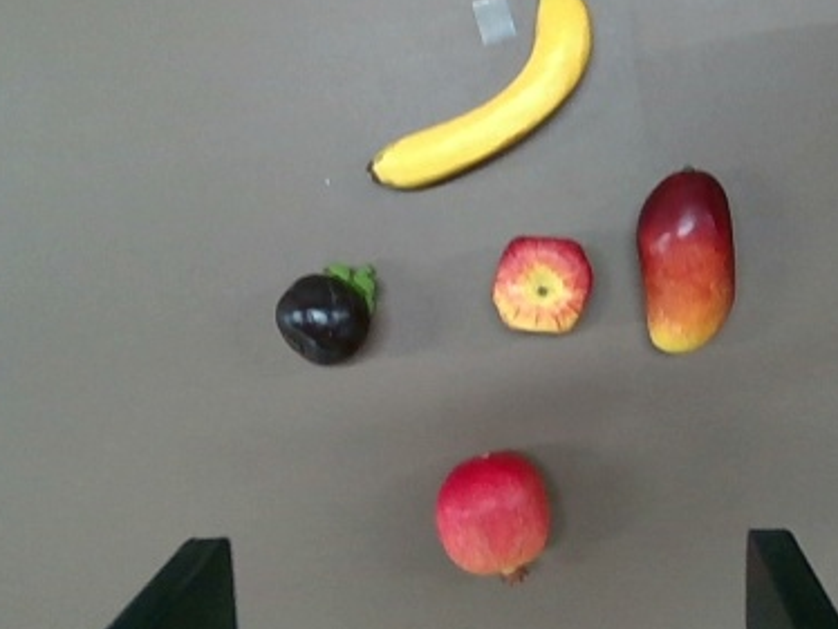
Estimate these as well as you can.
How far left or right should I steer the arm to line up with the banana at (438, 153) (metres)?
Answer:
0.065 left
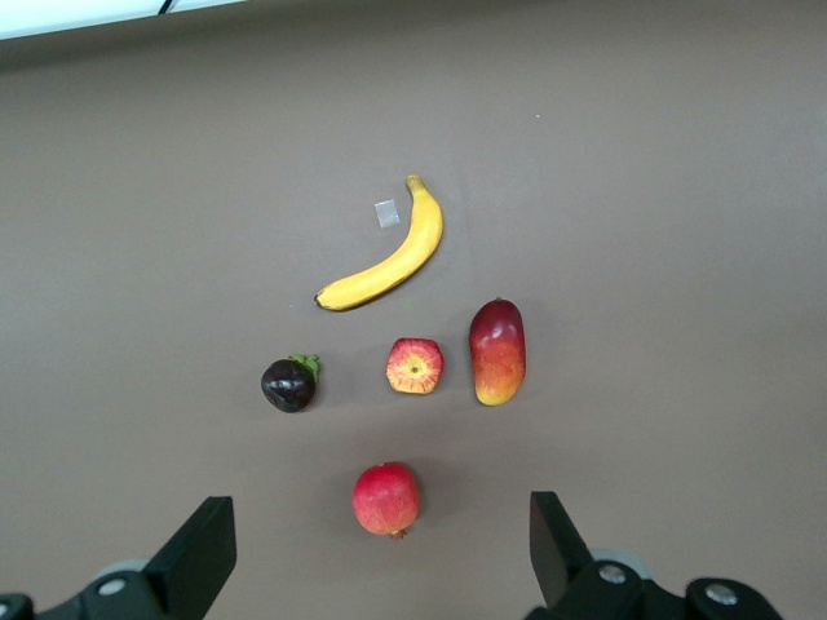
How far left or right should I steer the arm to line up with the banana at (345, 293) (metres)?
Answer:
0.073 left
